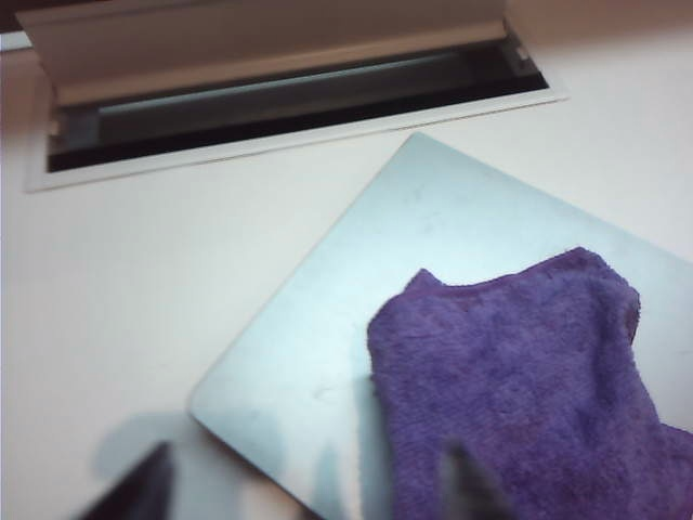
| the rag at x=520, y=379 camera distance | 20.3cm |
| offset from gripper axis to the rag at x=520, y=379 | right: 7.6cm and down: 6.2cm |
